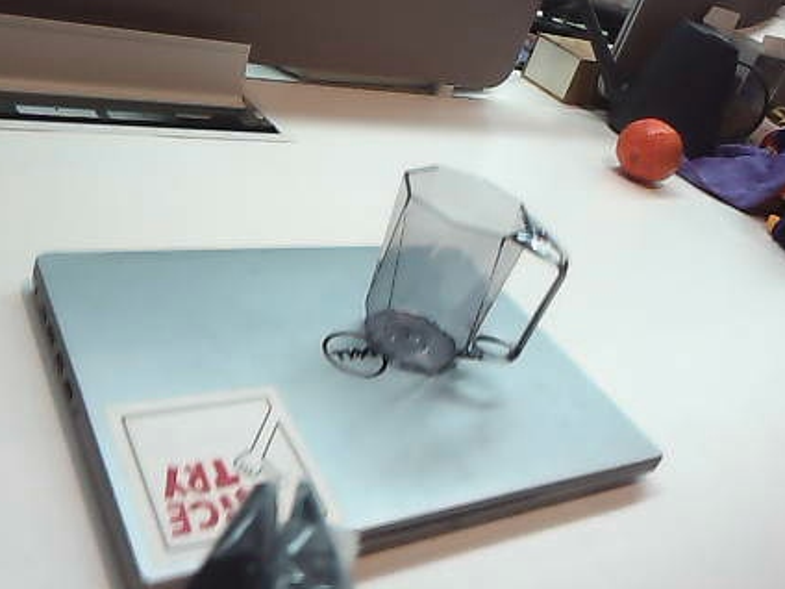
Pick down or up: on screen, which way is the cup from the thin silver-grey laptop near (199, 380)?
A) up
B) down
A) up
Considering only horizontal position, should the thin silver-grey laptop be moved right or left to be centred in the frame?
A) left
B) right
B) right
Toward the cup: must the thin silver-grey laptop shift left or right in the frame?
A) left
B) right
B) right
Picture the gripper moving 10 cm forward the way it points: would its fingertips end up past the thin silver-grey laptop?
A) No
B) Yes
A) No
